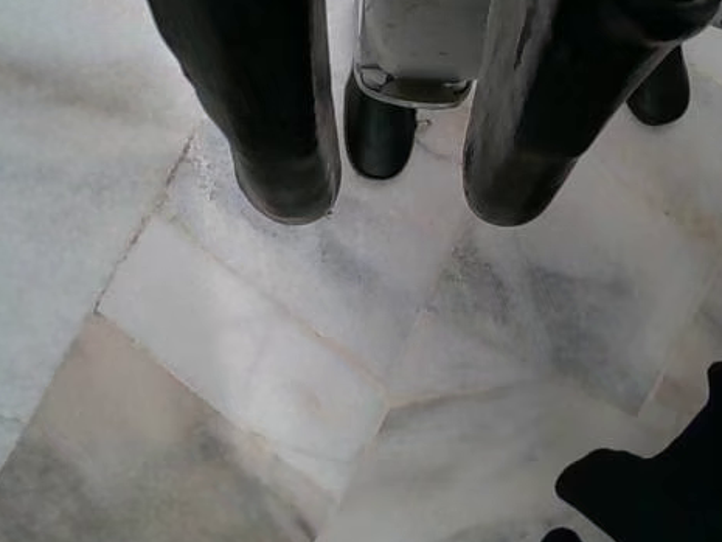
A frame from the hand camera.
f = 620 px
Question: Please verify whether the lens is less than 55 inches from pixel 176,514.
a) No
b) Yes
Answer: b) Yes

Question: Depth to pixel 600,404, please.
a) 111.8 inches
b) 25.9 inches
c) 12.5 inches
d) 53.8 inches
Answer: b) 25.9 inches

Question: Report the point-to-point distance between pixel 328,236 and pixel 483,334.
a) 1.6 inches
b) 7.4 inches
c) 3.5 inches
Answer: b) 7.4 inches

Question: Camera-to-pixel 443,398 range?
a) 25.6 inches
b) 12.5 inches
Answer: a) 25.6 inches

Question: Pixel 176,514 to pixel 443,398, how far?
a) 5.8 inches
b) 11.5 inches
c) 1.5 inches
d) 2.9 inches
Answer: b) 11.5 inches

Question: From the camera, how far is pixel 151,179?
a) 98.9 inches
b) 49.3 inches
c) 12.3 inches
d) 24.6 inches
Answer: d) 24.6 inches

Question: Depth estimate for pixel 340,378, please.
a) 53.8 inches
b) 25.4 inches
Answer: b) 25.4 inches

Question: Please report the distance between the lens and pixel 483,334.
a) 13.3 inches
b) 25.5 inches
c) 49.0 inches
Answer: b) 25.5 inches

